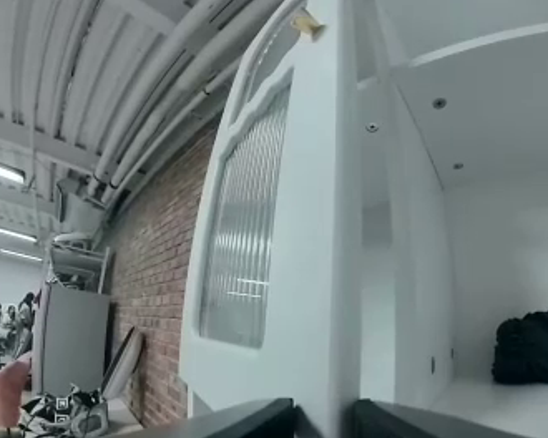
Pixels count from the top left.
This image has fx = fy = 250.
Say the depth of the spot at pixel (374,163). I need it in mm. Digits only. 354
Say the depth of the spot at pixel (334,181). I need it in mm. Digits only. 124
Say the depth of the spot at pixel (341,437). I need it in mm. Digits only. 80
